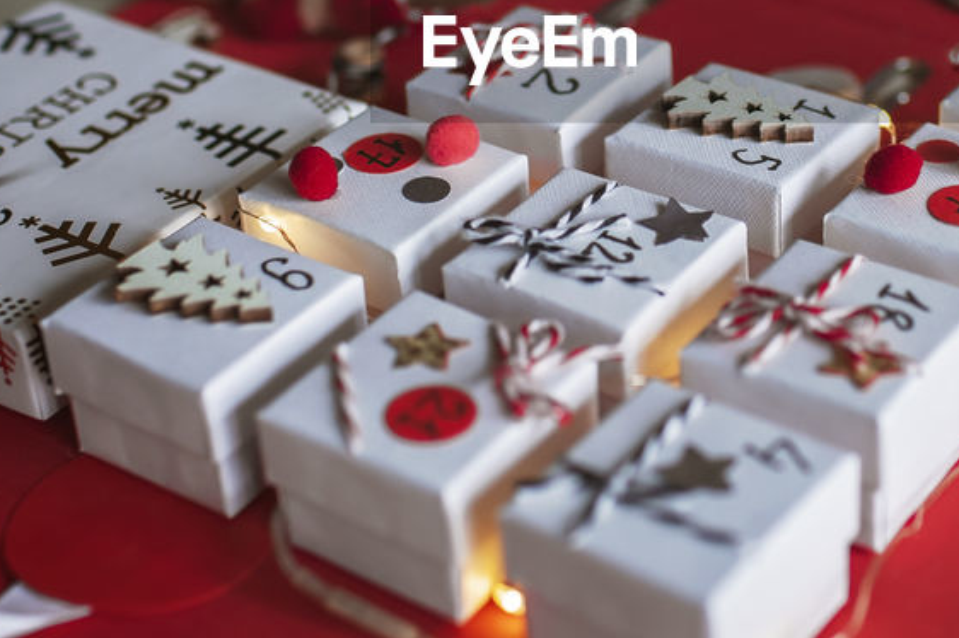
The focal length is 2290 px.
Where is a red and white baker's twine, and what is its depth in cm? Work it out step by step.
Location: (804, 319)
Edge pixels: (720, 316), (913, 364)
Size in pixels = sqrt((913 - 720)^2 + (364 - 316)^2) = 199 px
Physical size: about 4.0 cm
Depth = focal length * physical size / size in pixels = 2290 * 4.0 / 199 = 46.0 cm
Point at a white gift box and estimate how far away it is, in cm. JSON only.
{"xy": [0, 186], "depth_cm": 52.9}
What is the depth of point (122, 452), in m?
0.480
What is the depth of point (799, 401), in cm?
44.7
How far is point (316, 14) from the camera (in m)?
0.635
